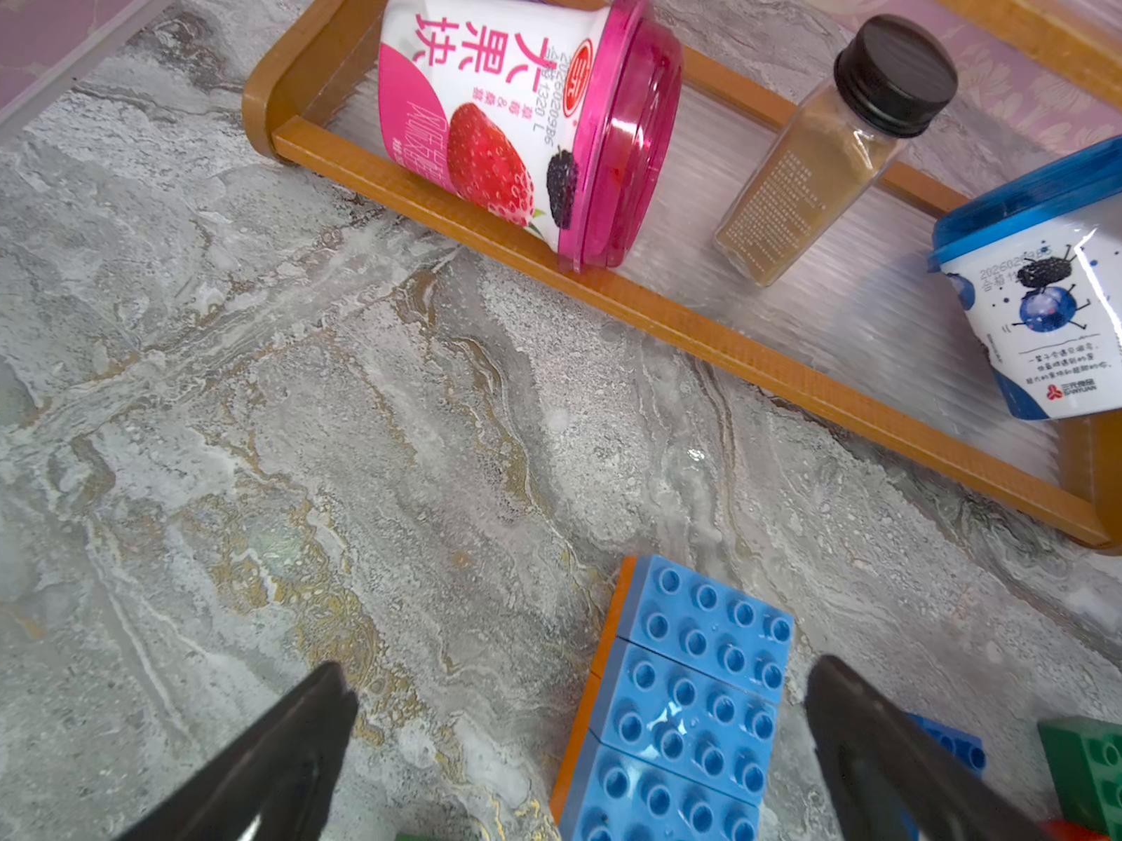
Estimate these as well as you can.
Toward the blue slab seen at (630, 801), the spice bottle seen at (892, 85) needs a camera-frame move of 9.3cm left, 23.0cm down and 0.8cm back.
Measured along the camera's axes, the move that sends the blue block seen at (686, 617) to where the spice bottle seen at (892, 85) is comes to 7.0cm right, 18.1cm up and 1.3cm back.
